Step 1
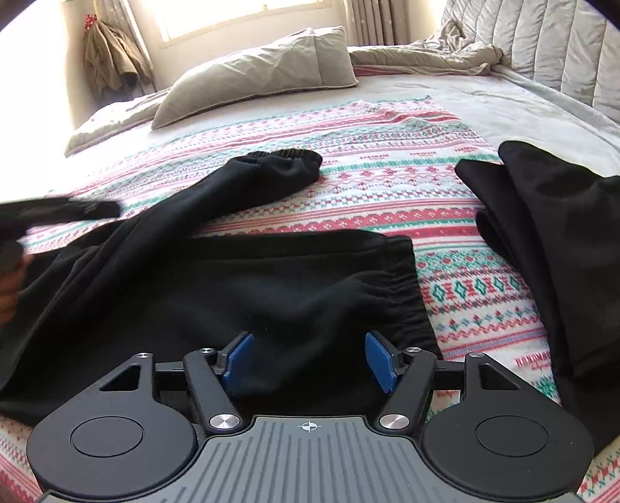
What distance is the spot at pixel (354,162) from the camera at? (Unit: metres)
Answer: 0.362 m
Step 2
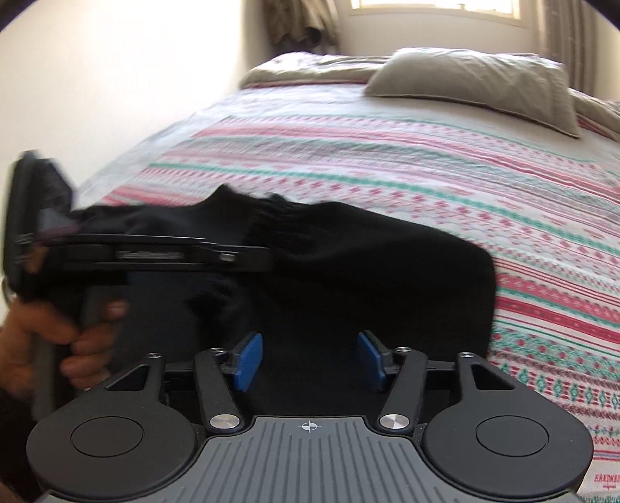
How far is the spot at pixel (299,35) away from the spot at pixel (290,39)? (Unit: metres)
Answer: 0.095 m
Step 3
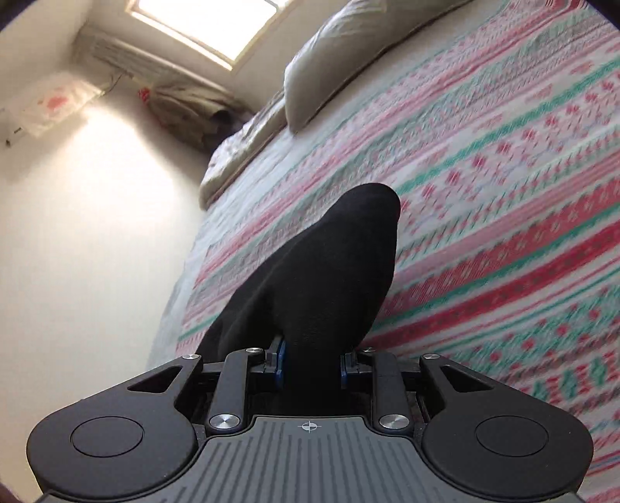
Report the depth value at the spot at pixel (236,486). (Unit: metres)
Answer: 0.038 m
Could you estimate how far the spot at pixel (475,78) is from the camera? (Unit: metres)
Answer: 0.256 m
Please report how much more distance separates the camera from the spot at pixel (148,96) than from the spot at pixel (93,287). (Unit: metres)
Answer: 0.590 m
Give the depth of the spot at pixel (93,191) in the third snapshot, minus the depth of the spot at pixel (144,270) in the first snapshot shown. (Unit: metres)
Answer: 1.138 m
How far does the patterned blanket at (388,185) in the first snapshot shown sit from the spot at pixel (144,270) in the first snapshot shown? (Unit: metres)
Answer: 0.265 m
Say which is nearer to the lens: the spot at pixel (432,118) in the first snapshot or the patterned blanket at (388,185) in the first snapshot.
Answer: The patterned blanket at (388,185) in the first snapshot
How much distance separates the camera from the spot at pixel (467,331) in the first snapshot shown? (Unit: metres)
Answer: 0.175 m
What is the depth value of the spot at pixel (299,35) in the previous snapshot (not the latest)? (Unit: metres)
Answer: 1.617 m
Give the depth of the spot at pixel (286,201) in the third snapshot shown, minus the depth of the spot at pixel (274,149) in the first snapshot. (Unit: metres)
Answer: 0.085 m
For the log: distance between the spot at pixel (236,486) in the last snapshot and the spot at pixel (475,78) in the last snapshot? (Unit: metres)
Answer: 0.408 m
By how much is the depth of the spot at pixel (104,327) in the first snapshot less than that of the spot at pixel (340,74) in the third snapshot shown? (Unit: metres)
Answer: 0.425 m
